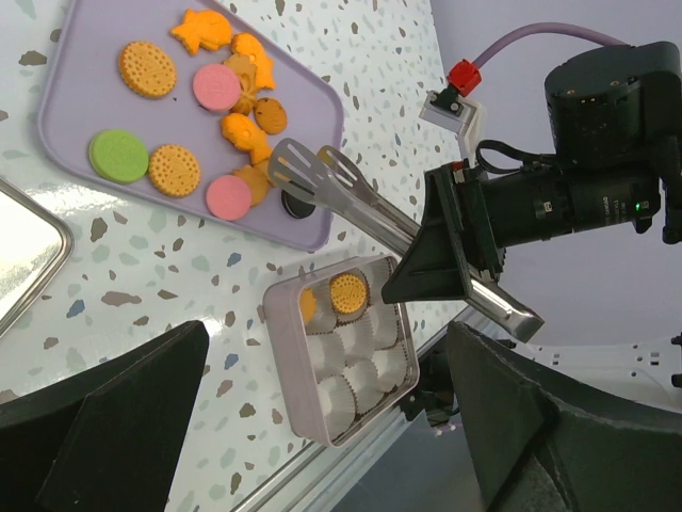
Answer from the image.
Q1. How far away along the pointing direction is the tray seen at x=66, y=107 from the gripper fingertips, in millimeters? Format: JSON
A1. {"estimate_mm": 226}

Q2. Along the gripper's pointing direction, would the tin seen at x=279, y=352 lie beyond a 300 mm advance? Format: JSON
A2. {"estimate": false}

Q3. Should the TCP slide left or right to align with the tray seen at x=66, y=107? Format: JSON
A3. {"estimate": "left"}

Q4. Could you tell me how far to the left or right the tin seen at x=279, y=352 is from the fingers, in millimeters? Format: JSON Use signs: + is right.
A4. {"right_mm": -65}

